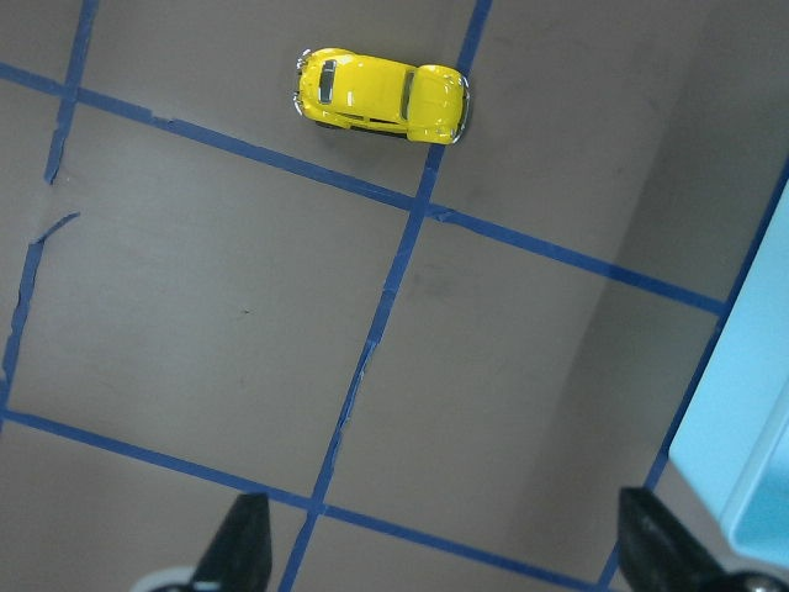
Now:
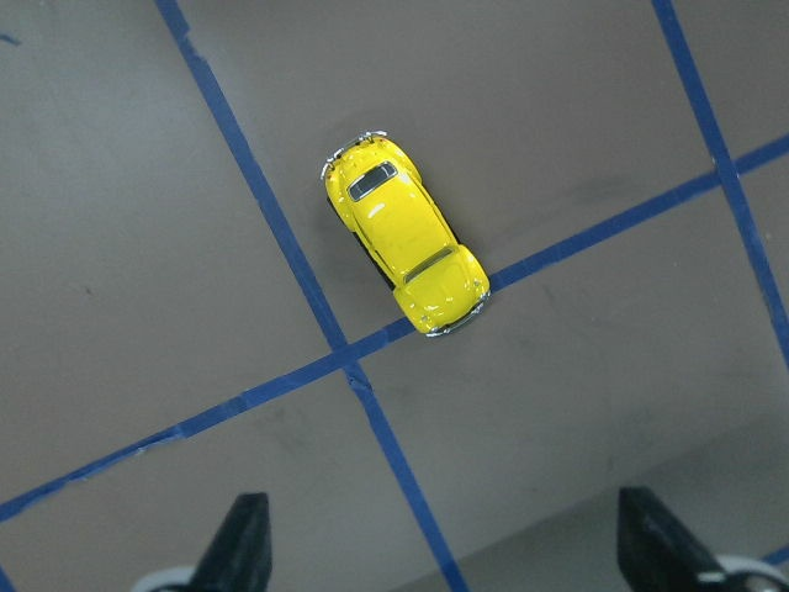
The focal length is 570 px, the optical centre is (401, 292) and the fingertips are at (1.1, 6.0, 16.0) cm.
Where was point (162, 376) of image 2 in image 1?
[330, 321]
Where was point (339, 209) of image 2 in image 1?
[328, 119]
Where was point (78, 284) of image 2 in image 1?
[238, 313]
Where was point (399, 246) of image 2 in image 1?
[379, 99]
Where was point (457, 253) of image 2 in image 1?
[419, 71]
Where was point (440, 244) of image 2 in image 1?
[402, 74]
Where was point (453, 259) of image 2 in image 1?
[419, 77]
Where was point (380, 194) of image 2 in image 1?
[339, 83]
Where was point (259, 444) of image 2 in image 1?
[422, 308]
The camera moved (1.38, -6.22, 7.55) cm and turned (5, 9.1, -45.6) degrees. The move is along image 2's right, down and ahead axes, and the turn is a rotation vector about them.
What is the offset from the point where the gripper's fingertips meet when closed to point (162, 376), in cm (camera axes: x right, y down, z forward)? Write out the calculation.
In image 1: (330, 321)
Lens distortion: small
With the camera's turn undone = (330, 321) rotated by (-5, -9.1, 45.6) degrees = (226, 271)
Disparity in y = 271 - 376 = -105 px
Pixels from centre = 271 - 292 = -21 px
Depth = (focal length * move down - pixels from centre * move ahead) / disparity = (570 * (-6.22) - (-21) * 7.55) / (-105) = (-3545.4 - (-158.55)) / (-105) = -3386.85 / (-105) = 32.3 cm
Right of the camera = (x - centre x) * depth / focal length = (162 - 401) * 32.3 / 570 = -13.5 cm
Down from the camera = (y - centre y) * depth / focal length = (376 - 292) * 32.3 / 570 = 4.8 cm
Offset = (right, down, depth) - fingertips = (-13.5, 4.8, 32.3) - (1.1, 6.0, 16.0) = (-14.6, -1.2, 16.3) cm
Would the fingertips close on that exact spot? no
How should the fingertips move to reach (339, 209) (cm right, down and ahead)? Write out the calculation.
In image 1: (328, 119)
Lens distortion: small
With the camera's turn undone = (328, 119) rotated by (-5, -9.1, 45.6) degrees = (373, 131)
Disparity in y = 131 - 209 = -78 px
Pixels from centre = 131 - 292 = -161 px
Depth = (focal length * move down - pixels from centre * move ahead) / disparity = (570 * (-6.22) - (-161) * 7.55) / (-78) = (-3545.4 - (-1215.55)) / (-78) = -2329.85 / (-78) = 29.9 cm
Right of the camera = (x - centre x) * depth / focal length = (339 - 401) * 29.9 / 570 = -3.3 cm
Down from the camera = (y - centre y) * depth / focal length = (209 - 292) * 29.9 / 570 = -4.4 cm
Offset = (right, down, depth) - fingertips = (-3.3, -4.4, 29.9) - (1.1, 6.0, 16.0) = (-4.4, -10.4, 13.9) cm
Would the fingertips close on that exact spot? no
